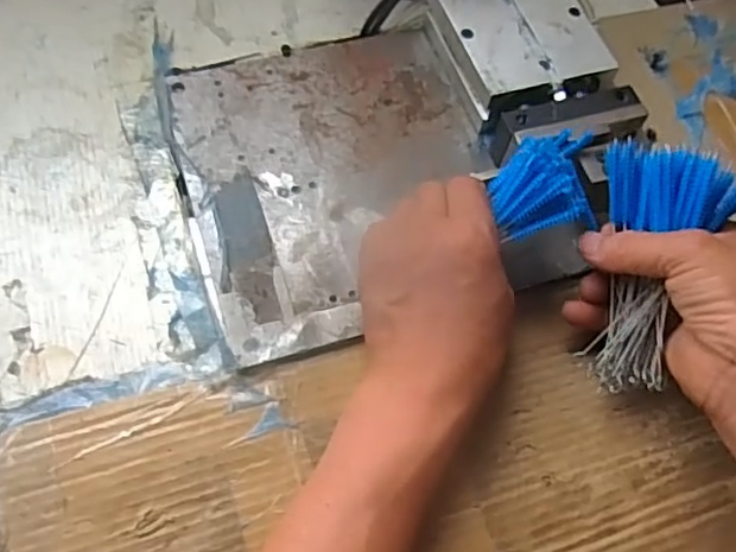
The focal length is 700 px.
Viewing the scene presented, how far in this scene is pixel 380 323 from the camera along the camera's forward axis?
37.5cm

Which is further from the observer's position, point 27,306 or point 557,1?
point 557,1

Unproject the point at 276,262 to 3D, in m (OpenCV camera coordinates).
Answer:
(-0.056, -0.008, 0.430)

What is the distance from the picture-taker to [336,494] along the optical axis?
327 mm

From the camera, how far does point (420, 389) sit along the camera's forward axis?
354mm

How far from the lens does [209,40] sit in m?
0.530

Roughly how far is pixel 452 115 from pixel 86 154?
25.3 centimetres

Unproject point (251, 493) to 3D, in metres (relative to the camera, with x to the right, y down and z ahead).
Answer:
(-0.062, 0.115, 0.372)

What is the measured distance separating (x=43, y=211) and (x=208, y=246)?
11.4cm

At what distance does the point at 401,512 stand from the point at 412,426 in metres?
0.041

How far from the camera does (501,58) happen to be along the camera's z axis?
0.474 m

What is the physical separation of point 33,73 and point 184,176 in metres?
0.151

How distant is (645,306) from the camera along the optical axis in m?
0.391

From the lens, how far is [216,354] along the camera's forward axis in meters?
0.408

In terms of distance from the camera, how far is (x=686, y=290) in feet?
1.135

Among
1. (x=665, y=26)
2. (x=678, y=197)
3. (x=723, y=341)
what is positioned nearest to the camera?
(x=723, y=341)

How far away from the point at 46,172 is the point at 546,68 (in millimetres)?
339

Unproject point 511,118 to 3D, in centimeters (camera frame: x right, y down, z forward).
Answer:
(9.1, -10.1, 44.9)

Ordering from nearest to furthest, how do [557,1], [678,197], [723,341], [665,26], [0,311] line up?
1. [723,341]
2. [678,197]
3. [0,311]
4. [557,1]
5. [665,26]

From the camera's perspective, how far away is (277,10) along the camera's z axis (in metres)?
0.552

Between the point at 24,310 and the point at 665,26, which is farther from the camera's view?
the point at 665,26

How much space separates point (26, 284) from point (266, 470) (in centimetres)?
18.7

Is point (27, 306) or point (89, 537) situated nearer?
point (89, 537)
